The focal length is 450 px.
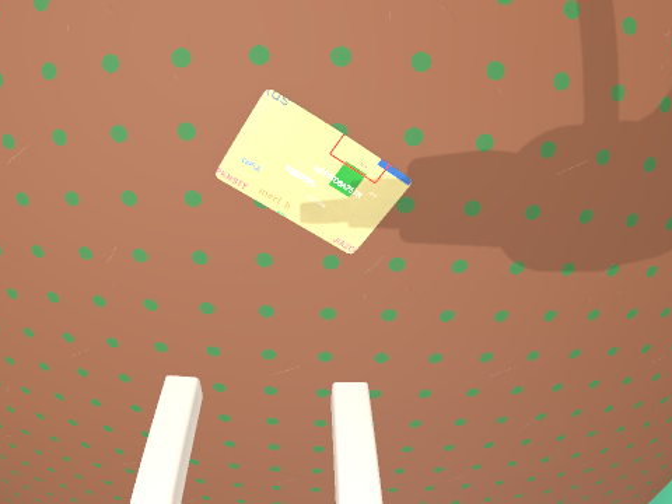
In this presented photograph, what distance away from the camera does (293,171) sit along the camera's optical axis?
0.222 meters

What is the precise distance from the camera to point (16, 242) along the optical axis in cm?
24.0

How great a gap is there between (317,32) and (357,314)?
0.532ft

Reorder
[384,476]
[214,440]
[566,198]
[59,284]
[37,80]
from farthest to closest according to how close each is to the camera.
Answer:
[384,476] → [214,440] → [59,284] → [566,198] → [37,80]

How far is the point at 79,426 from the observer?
13.50 inches

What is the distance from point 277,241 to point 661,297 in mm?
278

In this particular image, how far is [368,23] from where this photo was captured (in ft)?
0.606

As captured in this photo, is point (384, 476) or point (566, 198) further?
point (384, 476)

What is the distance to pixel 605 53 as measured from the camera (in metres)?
0.189

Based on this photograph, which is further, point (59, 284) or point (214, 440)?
point (214, 440)

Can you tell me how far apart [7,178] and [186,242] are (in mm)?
120

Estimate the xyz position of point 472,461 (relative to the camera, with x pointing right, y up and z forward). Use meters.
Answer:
(0.127, -0.190, 0.371)

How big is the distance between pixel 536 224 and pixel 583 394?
18.3 cm

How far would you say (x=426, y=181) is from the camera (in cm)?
22.7

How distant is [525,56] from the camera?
0.630 feet

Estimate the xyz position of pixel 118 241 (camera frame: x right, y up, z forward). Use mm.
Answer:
(-126, 6, 241)

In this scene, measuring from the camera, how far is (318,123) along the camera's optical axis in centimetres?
20.9
